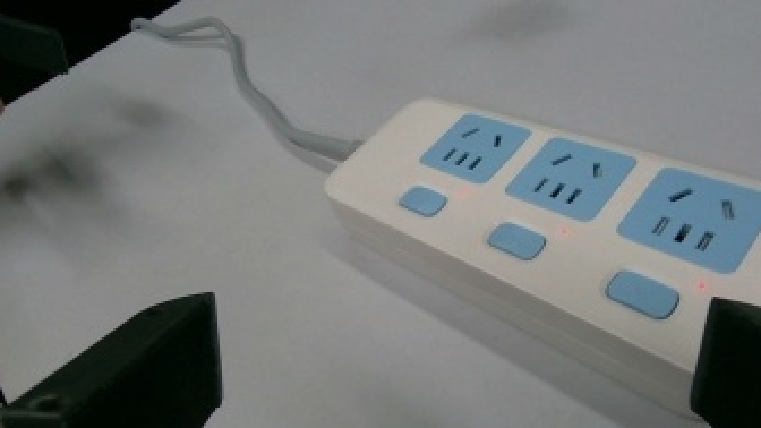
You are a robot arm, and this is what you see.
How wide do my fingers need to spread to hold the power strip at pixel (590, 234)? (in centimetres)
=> 7.4 centimetres.
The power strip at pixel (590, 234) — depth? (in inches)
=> 6.1 inches.
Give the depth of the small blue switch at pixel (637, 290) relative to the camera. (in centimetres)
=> 13.9 centimetres.
